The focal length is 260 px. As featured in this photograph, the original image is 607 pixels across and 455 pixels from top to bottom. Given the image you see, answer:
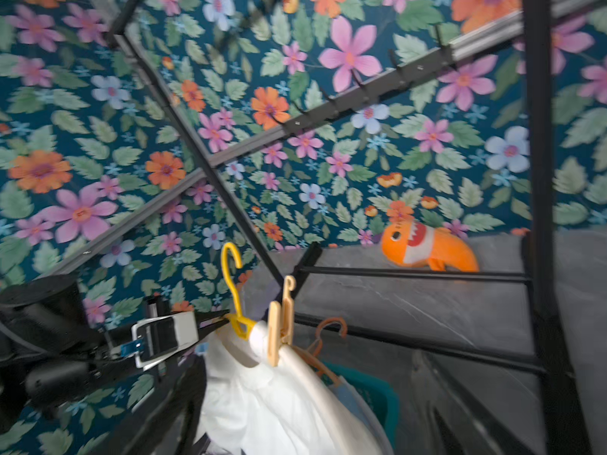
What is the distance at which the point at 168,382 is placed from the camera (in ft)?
0.280

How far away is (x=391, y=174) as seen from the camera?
62.1 cm

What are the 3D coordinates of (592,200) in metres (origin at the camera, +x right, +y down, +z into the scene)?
(0.539, -0.048, 0.478)

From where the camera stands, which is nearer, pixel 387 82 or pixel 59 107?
pixel 387 82

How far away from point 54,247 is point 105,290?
14.7 centimetres

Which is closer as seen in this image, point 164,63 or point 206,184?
point 164,63

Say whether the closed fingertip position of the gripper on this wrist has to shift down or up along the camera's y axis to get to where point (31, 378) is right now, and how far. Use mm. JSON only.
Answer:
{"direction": "down", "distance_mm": 90}

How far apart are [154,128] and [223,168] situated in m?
0.235

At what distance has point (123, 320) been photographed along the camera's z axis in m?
0.702

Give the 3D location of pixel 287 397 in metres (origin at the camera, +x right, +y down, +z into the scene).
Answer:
(-0.016, 0.162, 0.266)

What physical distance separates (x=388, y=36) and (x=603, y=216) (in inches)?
20.08

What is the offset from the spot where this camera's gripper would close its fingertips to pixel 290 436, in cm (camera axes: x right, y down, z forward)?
(-1.4, 15.6, 17.6)

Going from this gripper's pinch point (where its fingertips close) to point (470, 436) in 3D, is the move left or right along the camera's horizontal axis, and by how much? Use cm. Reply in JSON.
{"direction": "right", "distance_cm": 4.0}

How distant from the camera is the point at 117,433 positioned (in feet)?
0.216

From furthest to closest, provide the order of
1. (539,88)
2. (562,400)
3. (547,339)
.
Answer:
1. (547,339)
2. (562,400)
3. (539,88)

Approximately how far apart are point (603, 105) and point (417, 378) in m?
0.578

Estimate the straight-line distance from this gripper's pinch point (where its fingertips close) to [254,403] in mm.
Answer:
272

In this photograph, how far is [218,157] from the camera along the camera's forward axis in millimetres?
852

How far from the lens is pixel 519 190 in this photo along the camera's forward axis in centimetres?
51.4

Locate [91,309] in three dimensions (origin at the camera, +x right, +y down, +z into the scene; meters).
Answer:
(-0.538, 0.194, 0.649)

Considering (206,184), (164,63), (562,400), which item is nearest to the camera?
(562,400)

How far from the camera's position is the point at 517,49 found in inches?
15.61

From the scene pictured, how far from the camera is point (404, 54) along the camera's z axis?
18.01 inches

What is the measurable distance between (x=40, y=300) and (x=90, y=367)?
86mm

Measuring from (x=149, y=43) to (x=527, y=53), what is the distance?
89.3 centimetres

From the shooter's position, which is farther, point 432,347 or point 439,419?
point 432,347

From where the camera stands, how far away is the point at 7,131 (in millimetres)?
555
